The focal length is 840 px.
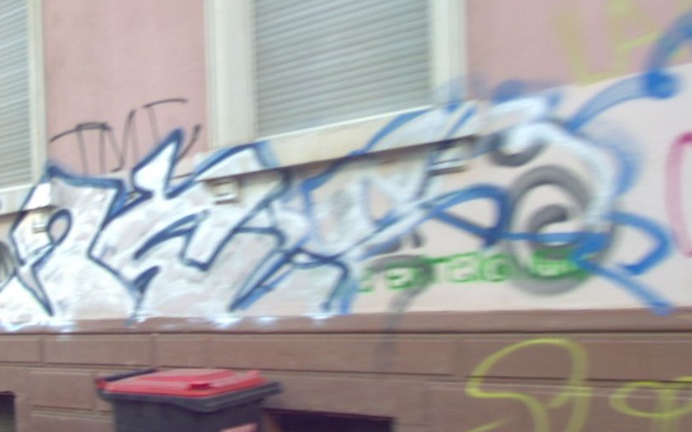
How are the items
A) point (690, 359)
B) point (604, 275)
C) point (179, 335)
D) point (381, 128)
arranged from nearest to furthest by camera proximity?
1. point (690, 359)
2. point (604, 275)
3. point (381, 128)
4. point (179, 335)

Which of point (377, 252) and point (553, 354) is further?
point (377, 252)

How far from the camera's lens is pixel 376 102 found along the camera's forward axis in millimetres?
3974

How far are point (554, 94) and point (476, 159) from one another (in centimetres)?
35

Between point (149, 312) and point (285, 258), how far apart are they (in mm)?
908

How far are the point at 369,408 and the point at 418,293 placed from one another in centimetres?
52

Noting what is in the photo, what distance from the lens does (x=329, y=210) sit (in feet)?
12.7

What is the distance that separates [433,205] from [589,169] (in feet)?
1.93

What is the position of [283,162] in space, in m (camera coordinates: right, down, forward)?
(-0.30, -0.24, 3.99)

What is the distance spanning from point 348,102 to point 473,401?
1466 millimetres

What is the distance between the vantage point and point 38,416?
4623 mm

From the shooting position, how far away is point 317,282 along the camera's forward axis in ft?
12.7

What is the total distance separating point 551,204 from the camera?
346cm

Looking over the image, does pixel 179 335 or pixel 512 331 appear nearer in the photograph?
pixel 512 331

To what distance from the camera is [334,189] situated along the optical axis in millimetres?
3861

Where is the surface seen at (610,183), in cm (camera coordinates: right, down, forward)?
(92, -10, 335)

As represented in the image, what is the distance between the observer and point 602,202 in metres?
3.36

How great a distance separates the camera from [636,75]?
3.34m

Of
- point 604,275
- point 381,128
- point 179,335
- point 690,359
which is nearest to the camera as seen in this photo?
point 690,359

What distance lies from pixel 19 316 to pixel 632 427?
3.39 metres

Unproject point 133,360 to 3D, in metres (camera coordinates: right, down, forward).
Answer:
(-1.11, 0.73, 4.27)

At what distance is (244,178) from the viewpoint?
13.4 ft

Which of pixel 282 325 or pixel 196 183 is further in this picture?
pixel 196 183
